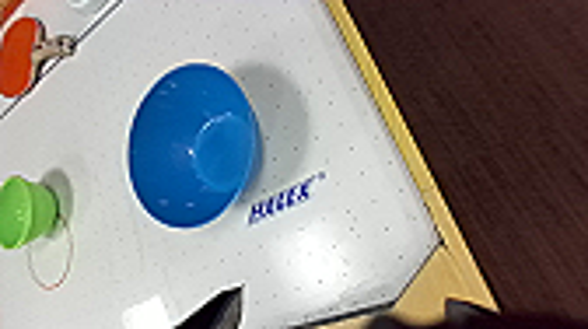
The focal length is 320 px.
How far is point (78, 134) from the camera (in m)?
0.495
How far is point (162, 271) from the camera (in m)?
0.394
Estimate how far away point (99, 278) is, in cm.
44.6
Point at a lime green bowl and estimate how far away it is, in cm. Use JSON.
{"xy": [26, 197], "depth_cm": 48.4}
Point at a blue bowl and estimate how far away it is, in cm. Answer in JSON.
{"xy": [194, 134], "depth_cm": 37.1}
